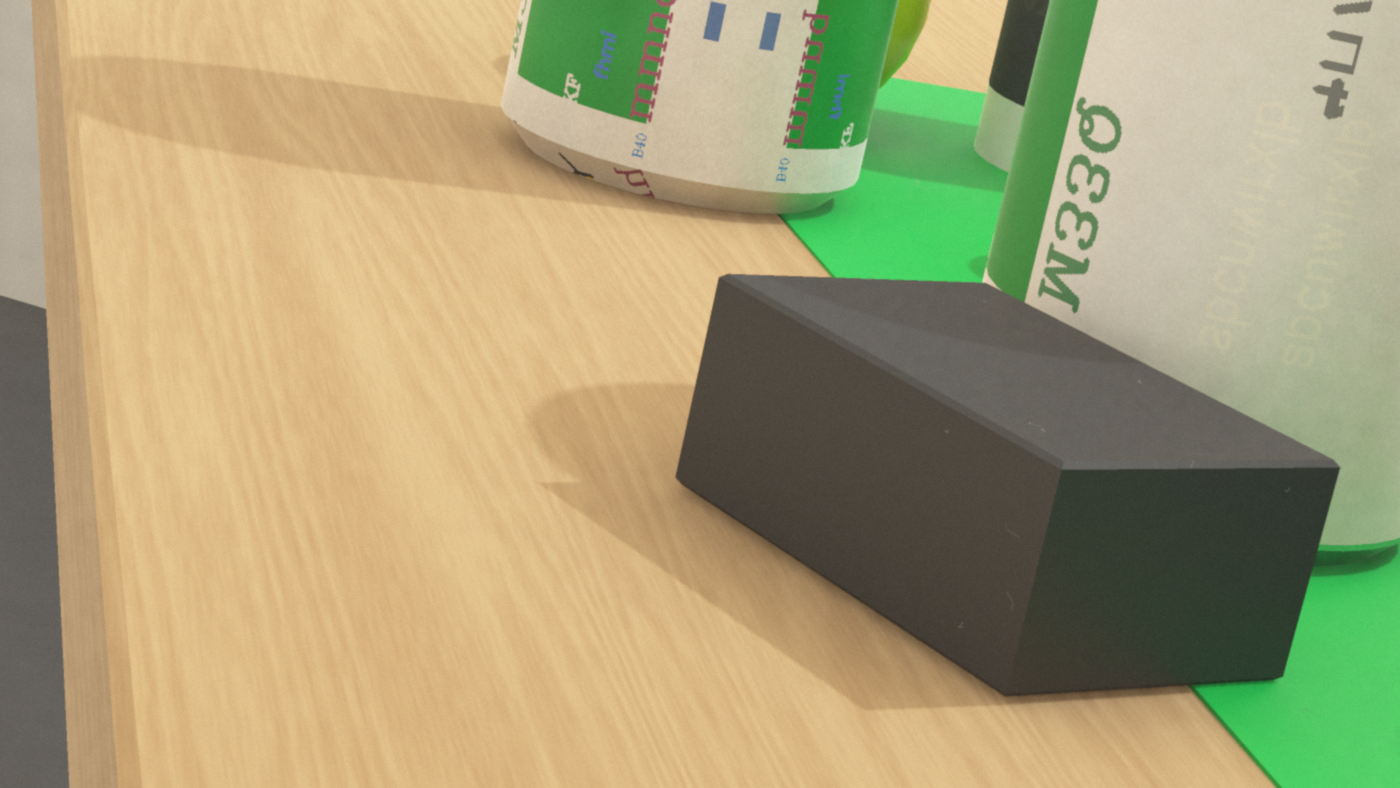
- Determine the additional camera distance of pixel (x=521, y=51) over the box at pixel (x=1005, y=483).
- Pixel (x=521, y=51) is farther by 23.8 cm.
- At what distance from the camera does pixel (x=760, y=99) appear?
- Depth: 63.7 cm.
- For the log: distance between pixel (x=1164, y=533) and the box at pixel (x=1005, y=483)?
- About 2.2 cm apart.
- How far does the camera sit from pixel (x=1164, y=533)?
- 42.5 cm from the camera.
